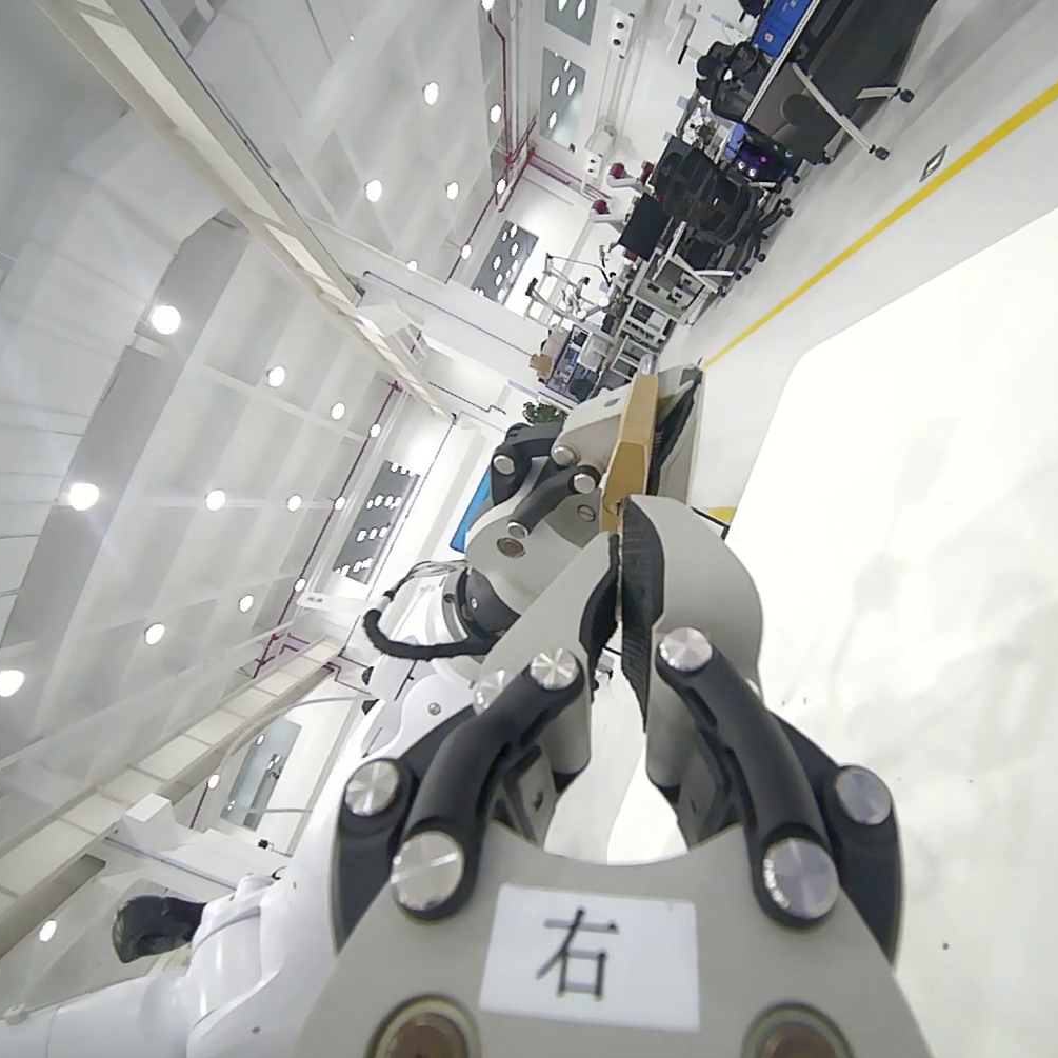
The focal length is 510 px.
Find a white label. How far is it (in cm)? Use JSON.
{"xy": [564, 955], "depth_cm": 5.0}
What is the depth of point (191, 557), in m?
4.000
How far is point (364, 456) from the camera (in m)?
5.872
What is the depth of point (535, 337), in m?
4.742
